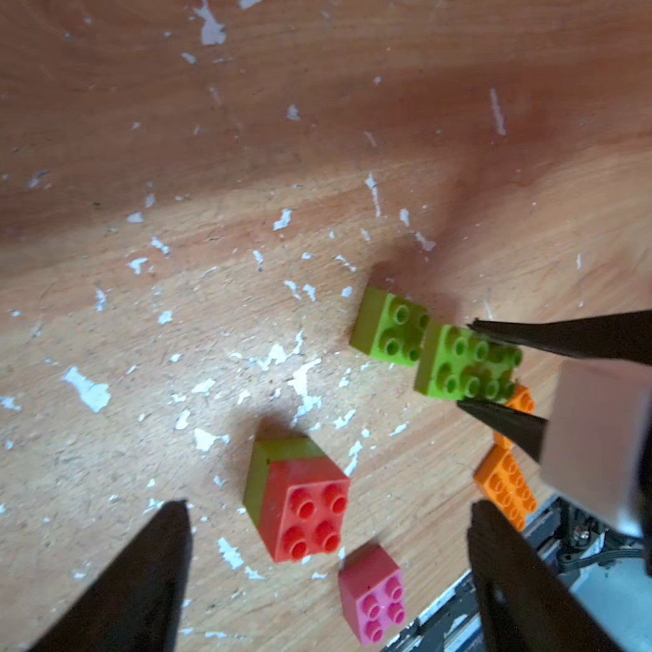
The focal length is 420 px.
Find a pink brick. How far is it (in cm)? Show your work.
Location: (371, 580)
Edges: (344, 617), (401, 575)
Apparent span = √((401 − 344)² + (617 − 575)²) = 71 px
Physical span ≈ 3.8 cm
Depth = focal length × physical span / apparent span = 420 × 3.8 / 71 = 22.5 cm
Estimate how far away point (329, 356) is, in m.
0.220
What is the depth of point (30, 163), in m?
0.144
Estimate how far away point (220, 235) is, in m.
0.182
